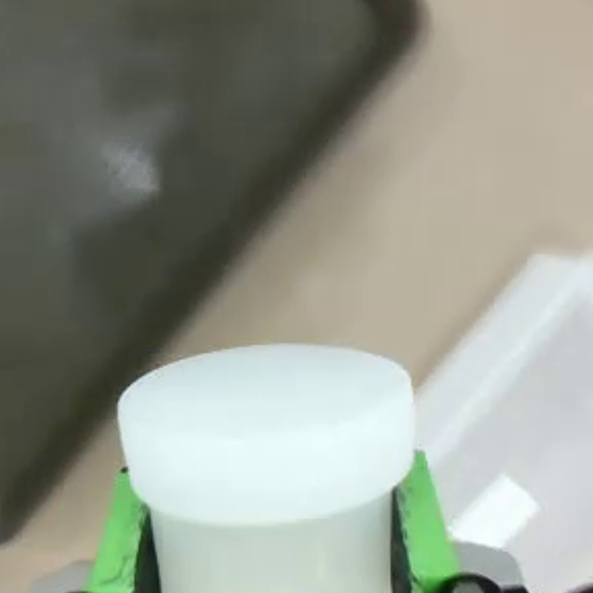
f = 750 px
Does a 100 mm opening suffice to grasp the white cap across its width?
Yes
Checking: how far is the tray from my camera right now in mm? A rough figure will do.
In this image, the depth of the tray is roughly 355 mm.
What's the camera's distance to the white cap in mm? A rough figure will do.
Relative to the camera, the white cap sits at a depth of 109 mm.
